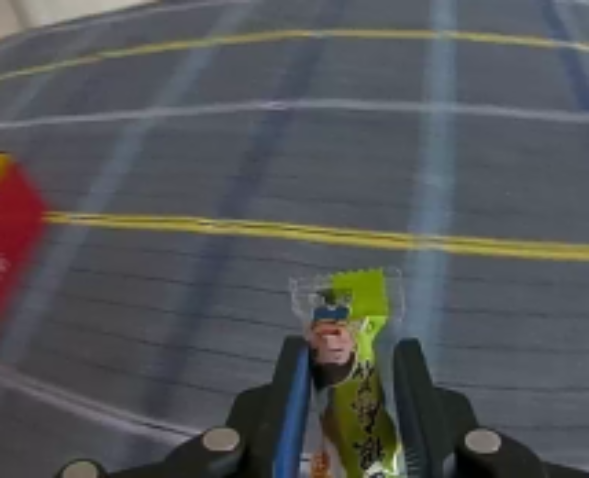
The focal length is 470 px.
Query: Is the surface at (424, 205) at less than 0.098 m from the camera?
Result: no
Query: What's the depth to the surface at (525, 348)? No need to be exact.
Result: 0.17 m
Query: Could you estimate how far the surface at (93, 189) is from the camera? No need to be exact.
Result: 0.29 m
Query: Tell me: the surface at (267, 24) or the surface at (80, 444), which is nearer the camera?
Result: the surface at (80, 444)
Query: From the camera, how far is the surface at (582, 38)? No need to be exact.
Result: 0.31 m
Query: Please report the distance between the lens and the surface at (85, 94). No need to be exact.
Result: 0.39 m
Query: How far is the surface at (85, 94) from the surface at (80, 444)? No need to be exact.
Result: 0.32 m
